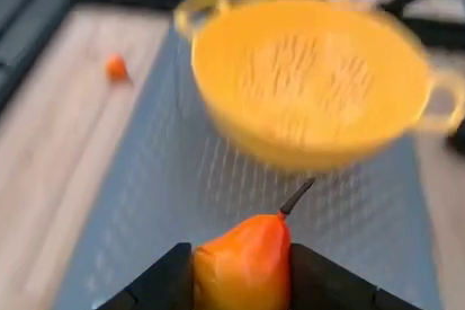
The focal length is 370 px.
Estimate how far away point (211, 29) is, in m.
0.26
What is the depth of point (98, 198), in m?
0.25
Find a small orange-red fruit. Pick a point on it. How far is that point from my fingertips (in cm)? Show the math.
Where the fingertips would meet: pixel (241, 263), depth ≈ 11.0 cm
Small orange-red fruit: pixel (241, 274), depth ≈ 9.1 cm
Forward = object depth - fingertip depth = 9.1 - 11.0 = -1.9 cm
Right of the fingertips ≈ -0.2 cm
Down from the fingertips ≈ 0.0 cm
Total distance = sqrt(forward^2 + right^2 + down^2) = sqrt((-1.9)^2 + (-0.2)^2 + 0.0^2) = 1.9 cm
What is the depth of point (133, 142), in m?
0.28
